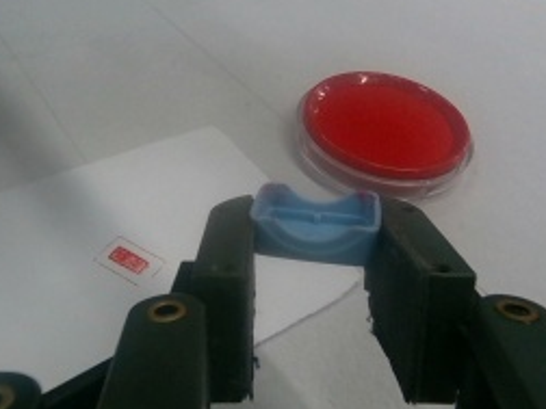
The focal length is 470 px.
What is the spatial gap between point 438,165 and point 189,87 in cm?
12.8

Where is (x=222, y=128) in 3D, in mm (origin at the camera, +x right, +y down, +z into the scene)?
(-24, -35, 220)

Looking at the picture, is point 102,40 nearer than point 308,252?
No

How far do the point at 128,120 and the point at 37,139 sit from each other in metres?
0.04

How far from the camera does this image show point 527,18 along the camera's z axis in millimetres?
342

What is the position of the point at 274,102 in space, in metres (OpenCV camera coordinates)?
(0.000, -0.051, 0.239)

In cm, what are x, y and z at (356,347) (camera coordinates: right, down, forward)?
(2.6, 4.6, 15.0)

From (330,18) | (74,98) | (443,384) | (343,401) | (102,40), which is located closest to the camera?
(443,384)

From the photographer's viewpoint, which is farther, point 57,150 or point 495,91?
point 495,91

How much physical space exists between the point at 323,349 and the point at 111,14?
0.802ft

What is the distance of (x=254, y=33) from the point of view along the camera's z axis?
0.29 m

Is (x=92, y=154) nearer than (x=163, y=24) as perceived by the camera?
Yes

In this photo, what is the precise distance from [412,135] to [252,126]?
0.241ft

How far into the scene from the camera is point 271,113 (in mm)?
232

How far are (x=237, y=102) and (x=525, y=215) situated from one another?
0.14 meters

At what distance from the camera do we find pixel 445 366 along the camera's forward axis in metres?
0.07

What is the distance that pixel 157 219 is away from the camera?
178 millimetres

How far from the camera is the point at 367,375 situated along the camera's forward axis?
0.14 metres

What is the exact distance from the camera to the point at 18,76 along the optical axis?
234 millimetres

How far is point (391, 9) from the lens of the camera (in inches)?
13.04

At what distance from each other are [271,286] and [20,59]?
0.616 feet

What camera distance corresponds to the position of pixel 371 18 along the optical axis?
319 millimetres

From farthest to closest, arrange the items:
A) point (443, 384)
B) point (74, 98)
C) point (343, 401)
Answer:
point (74, 98) → point (343, 401) → point (443, 384)
